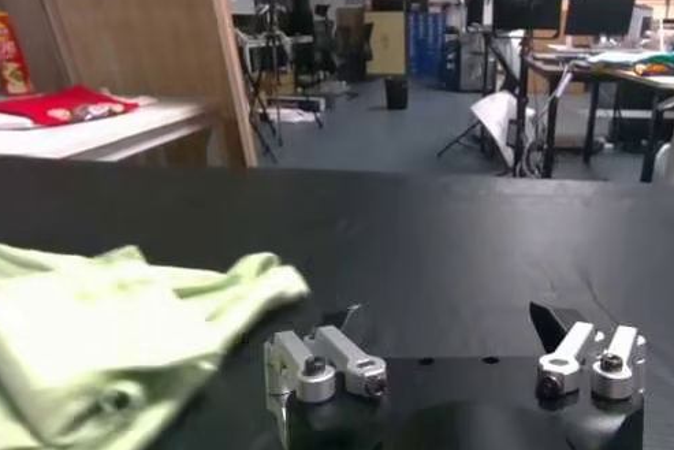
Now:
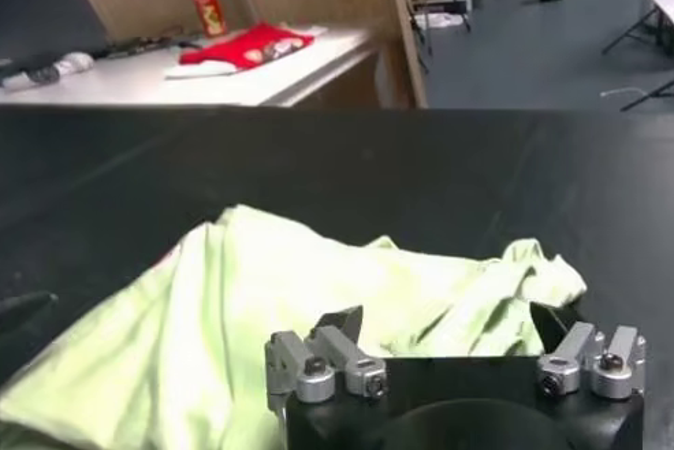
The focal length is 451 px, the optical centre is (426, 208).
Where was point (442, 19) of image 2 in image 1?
[295, 115]
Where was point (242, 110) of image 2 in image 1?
[35, 160]
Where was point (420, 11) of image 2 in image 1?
[273, 105]
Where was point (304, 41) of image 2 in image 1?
[125, 107]
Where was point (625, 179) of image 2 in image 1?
[388, 217]
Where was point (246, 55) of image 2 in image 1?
[50, 113]
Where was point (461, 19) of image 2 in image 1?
[313, 117]
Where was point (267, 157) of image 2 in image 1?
[48, 201]
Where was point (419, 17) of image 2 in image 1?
[271, 110]
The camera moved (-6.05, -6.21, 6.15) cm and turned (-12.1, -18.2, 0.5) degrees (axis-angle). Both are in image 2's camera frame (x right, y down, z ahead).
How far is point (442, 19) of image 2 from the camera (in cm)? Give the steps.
Match in image 1: (295, 115)
Lens distortion: small
With the camera's turn undone = (295, 115) rotated by (12.1, 18.2, -0.5) degrees = (437, 16)
Parallax in x = 437 - 442 = -5 px, too small to triangulate
Depth ≈ 452.3 cm
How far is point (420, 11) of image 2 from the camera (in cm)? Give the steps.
Match in image 1: (273, 105)
Lens distortion: small
With the camera's turn undone = (273, 105) rotated by (12.1, 18.2, -0.5) degrees = (416, 7)
Parallax in x = 416 - 420 = -4 px, too small to triangulate
Depth ≈ 463.8 cm
